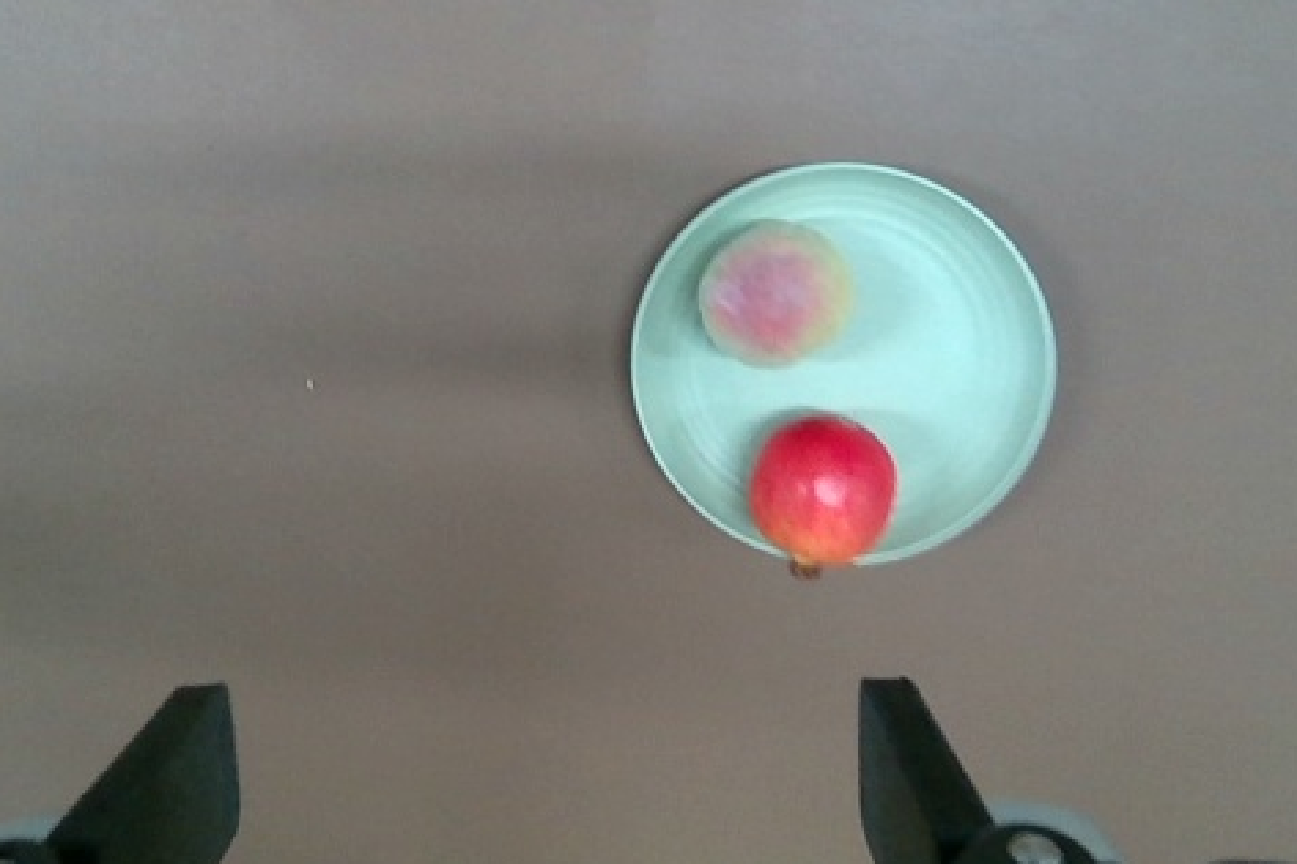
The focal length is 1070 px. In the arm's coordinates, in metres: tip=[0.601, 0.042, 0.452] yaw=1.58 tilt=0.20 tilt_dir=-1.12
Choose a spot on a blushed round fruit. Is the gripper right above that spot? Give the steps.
Blushed round fruit: at (780, 292)
Where the gripper would land: (727, 277)
Error right in the image ~ 0.027 m
Error up in the image ~ -0.006 m
Image right, in the arm's axes = (cos(yaw), sin(yaw)) = (cos(1.58), sin(1.58)) = (-0.009, 1.000)
Image up, in the arm's axes = (-sin(yaw), cos(yaw)) = (-1.000, -0.009)
Move = error right * image right + error up * image up = 0.027 * (-0.009, 1.000) + (-0.006) * (-1.000, -0.009) = (0.006, 0.027) m
Goal = tip + move = (0.601, 0.042) + (0.006, 0.027) = (0.607, 0.069) m
Length of the move = sqrt(0.006**2 + 0.027**2) = 0.028 m
Lined up (within 0.02 m)? 0.028 >= 0.02, so no
